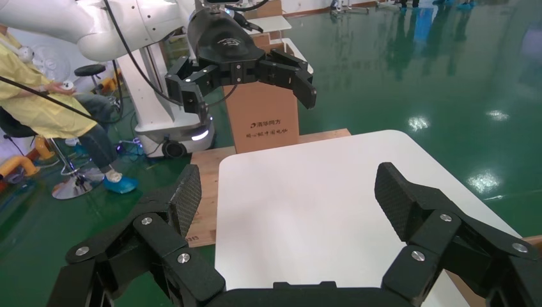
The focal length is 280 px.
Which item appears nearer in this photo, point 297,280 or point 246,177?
point 297,280

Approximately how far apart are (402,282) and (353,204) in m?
0.610

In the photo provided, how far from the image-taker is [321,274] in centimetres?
51.7

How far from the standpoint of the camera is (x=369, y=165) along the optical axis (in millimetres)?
775

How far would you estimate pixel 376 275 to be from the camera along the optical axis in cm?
50.5

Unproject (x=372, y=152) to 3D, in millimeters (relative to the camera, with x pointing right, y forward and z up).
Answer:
(294, 823, 12)

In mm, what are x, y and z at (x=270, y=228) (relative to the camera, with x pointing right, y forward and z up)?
(-6, 618, -159)

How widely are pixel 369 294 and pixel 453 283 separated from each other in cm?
52.5

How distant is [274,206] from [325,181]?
0.516 ft

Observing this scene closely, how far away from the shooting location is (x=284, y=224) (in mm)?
626

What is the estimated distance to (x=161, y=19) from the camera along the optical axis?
66.3 centimetres

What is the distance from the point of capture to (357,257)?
53.8cm

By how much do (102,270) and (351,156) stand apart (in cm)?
78.5

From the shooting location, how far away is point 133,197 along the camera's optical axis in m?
2.072

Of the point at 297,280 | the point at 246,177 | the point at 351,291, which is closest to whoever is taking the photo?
the point at 351,291

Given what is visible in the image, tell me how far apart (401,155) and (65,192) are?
237.1cm

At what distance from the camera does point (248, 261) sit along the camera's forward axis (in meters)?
0.553

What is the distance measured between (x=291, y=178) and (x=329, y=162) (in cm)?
12.7

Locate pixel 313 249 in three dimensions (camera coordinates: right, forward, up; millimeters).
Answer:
(82, 564, -189)

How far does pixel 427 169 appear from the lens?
73.2cm

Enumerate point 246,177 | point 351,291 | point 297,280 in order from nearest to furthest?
point 351,291 < point 297,280 < point 246,177

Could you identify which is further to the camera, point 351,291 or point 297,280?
point 297,280
